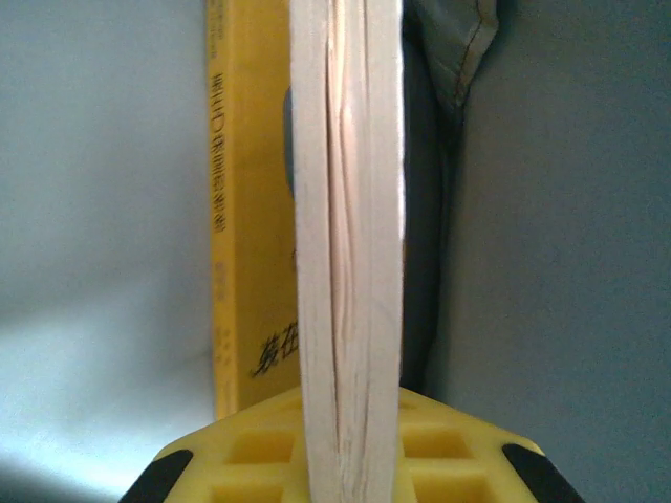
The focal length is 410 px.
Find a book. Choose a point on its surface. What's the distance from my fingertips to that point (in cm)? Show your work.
Where the fingertips would meet: pixel (346, 401), depth ≈ 9.4 cm
Book: pixel (346, 41), depth ≈ 5.2 cm
Ahead = object depth - fingertip depth = 5.2 - 9.4 = -4.2 cm
Right of the fingertips ≈ -0.1 cm
Down from the fingertips ≈ -6.1 cm
Straight-line distance = √(ahead² + right² + down²) = √((-4.2)² + (-0.1)² + (-6.1)²) = 7.4 cm
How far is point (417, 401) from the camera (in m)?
0.079
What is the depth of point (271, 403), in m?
0.079
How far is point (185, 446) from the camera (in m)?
0.064
